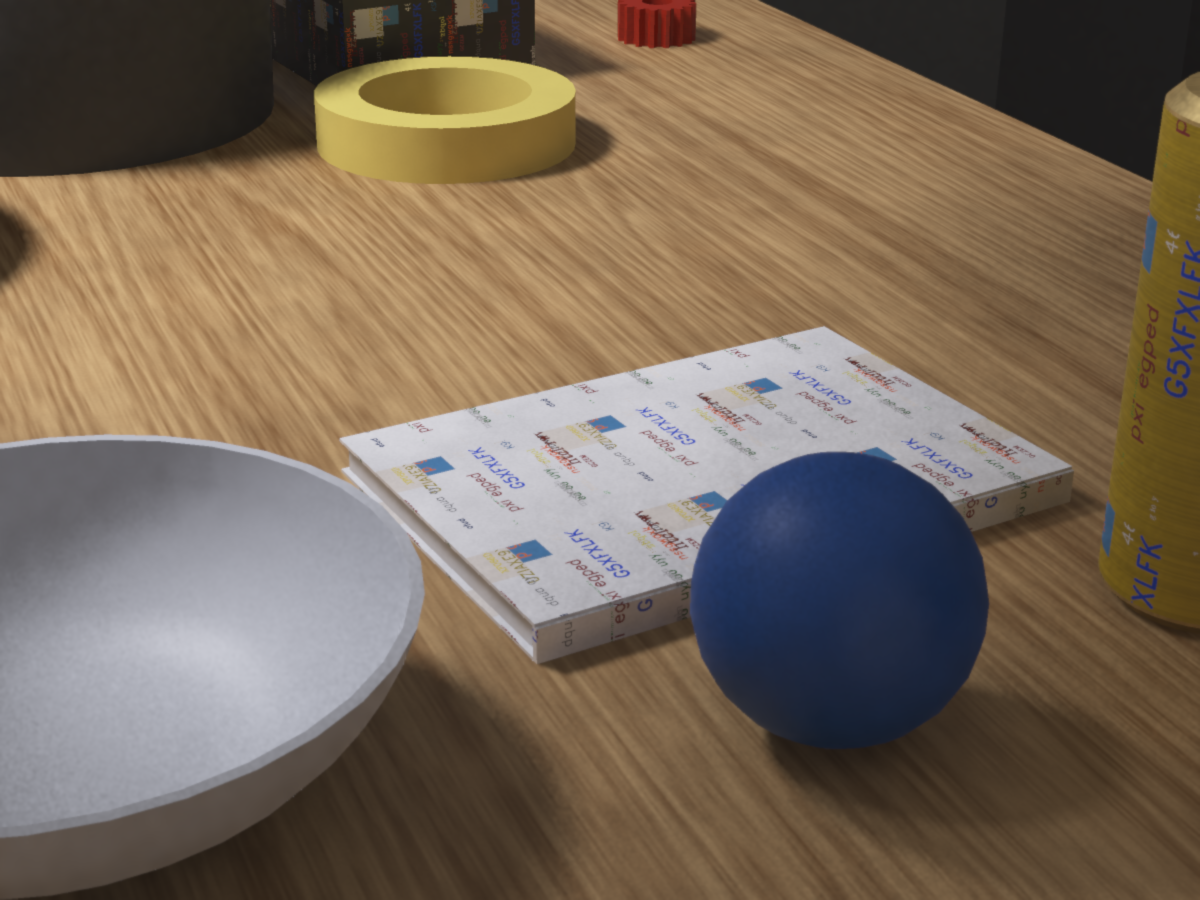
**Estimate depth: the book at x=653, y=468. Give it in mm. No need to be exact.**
539 mm

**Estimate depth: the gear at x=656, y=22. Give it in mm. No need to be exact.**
997 mm

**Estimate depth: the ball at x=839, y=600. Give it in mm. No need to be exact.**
398 mm

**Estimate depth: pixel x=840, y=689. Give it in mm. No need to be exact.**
402 mm

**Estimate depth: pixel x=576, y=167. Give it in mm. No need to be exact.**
819 mm

